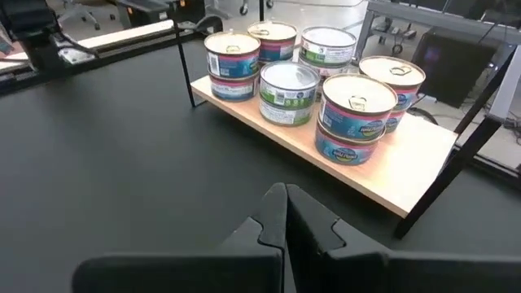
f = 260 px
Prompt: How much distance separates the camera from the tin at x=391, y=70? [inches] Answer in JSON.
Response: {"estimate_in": 14.0}

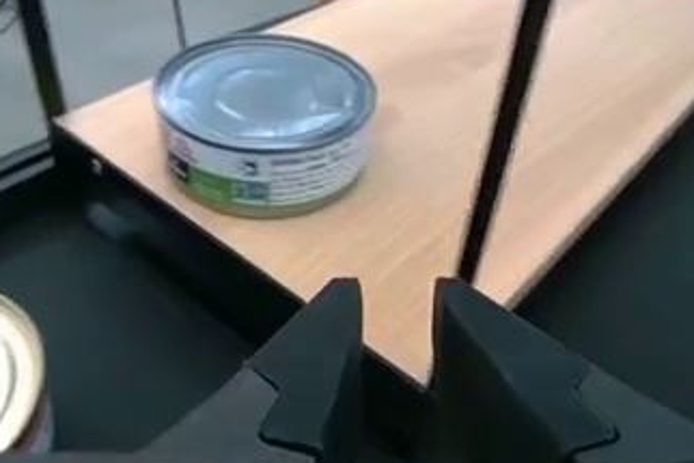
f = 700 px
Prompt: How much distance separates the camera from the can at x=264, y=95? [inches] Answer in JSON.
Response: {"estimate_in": 10.7}

